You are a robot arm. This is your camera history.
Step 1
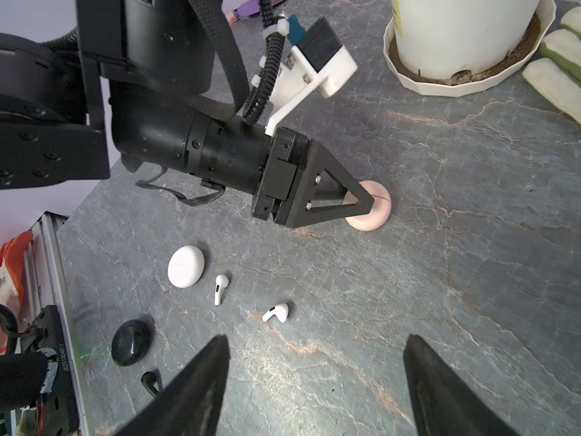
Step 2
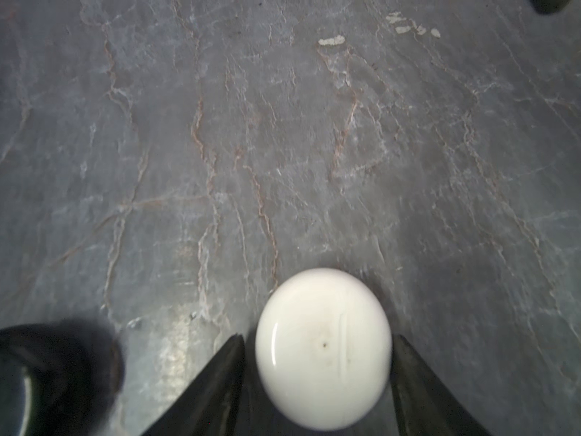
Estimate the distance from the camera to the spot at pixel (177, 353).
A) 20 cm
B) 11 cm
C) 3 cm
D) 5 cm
B
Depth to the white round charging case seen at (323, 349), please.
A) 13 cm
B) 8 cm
B
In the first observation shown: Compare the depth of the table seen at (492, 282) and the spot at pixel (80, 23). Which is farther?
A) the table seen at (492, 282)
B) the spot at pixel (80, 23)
A
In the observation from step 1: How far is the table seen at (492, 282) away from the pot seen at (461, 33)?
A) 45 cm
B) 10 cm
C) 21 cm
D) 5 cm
C
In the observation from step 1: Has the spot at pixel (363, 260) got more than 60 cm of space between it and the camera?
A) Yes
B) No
B
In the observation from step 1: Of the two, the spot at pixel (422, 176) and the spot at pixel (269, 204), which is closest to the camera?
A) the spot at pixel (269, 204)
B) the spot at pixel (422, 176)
A
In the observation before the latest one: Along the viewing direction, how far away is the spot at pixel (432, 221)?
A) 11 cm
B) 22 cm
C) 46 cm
B
